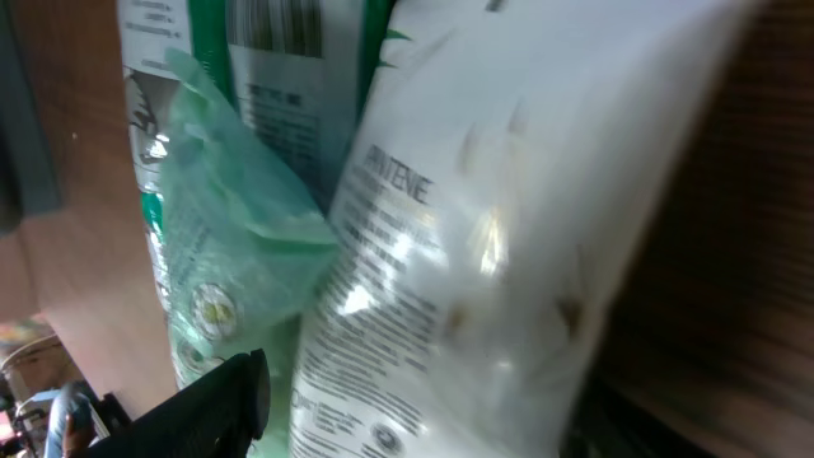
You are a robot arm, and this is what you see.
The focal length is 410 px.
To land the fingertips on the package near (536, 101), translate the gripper 1.8 cm to the right, 6.4 cm up and 1.6 cm back.
